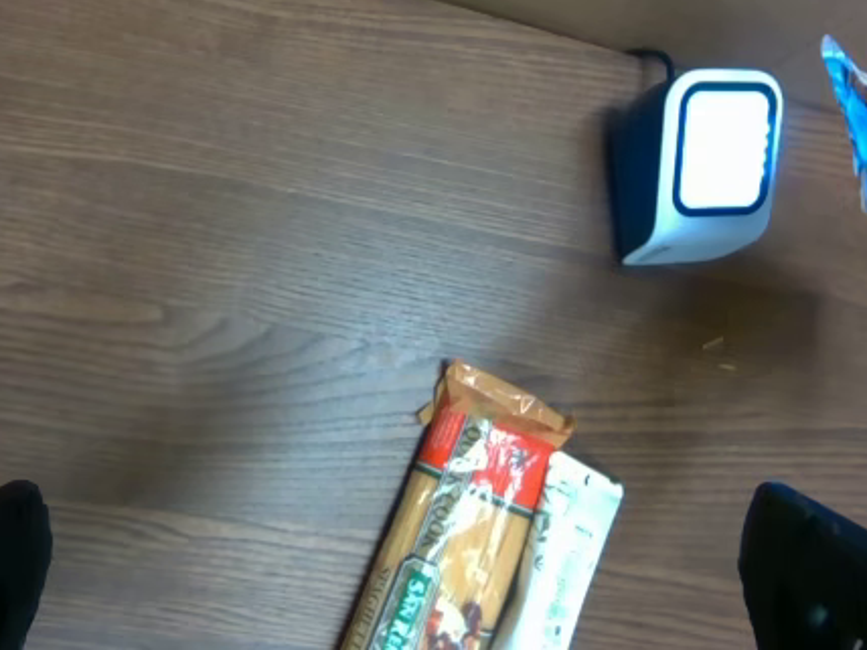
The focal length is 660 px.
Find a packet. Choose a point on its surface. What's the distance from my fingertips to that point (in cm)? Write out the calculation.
Where the fingertips would meet: pixel (380, 521), depth ≈ 9.5 cm
Packet: pixel (430, 606), depth ≈ 39.6 cm
Ahead = object depth - fingertip depth = 39.6 - 9.5 = 30.1 cm
Right of the fingertips ≈ 2.7 cm
Down from the fingertips ≈ 15.8 cm
Total distance = sqrt(ahead^2 + right^2 + down^2) = sqrt(30.1^2 + 2.7^2 + 15.8^2) = 34.1 cm
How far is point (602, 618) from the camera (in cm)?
45.0
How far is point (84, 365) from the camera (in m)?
0.403
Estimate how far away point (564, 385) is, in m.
0.466
